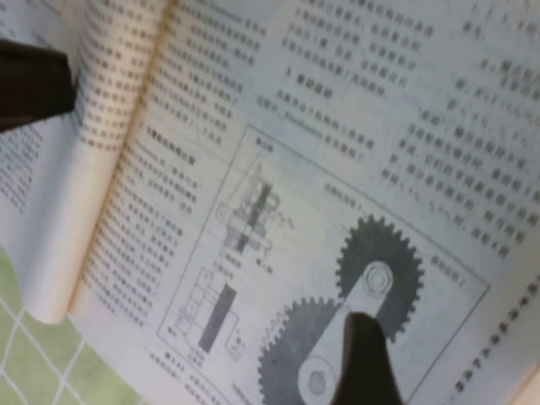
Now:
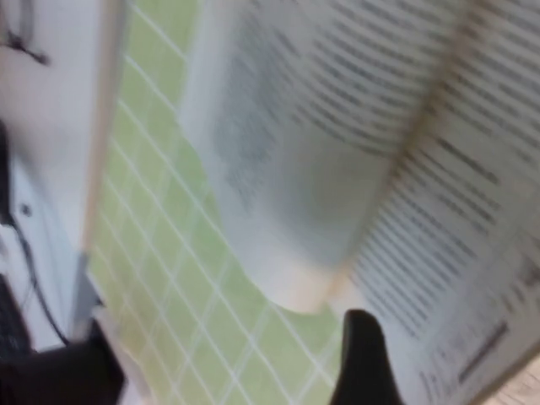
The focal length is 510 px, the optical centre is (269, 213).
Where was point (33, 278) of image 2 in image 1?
out of view
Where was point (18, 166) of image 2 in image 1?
out of view
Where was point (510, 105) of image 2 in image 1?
[199, 92]
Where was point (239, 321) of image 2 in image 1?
out of view
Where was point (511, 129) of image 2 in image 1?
[202, 114]
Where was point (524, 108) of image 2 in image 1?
[209, 94]
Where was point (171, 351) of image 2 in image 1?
out of view
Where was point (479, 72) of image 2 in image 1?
[174, 63]
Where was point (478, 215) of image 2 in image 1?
[184, 196]
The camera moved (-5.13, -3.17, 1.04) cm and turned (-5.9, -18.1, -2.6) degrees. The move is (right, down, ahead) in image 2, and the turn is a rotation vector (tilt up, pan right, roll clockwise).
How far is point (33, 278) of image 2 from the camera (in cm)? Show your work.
Same point in image 1: out of view, so can't triangulate
Depth by eye ≈ 67.9 cm
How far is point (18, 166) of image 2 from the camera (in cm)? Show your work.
Same point in image 1: out of view, so can't triangulate
Depth by eye ≈ 68.6 cm
